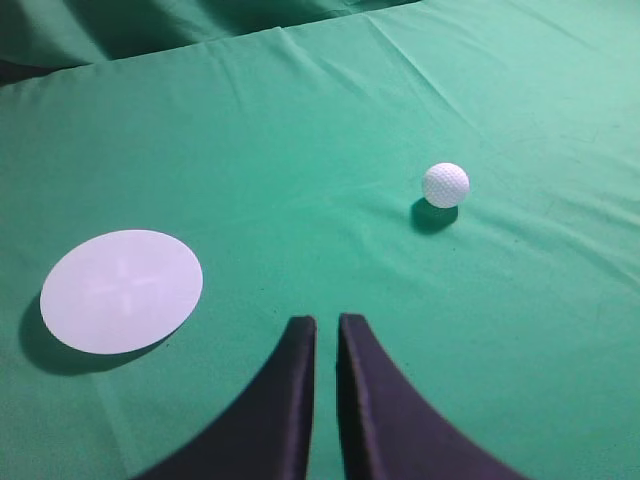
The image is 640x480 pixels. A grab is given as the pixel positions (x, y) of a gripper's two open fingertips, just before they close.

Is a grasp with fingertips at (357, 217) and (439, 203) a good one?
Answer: No

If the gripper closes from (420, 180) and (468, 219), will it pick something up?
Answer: Yes

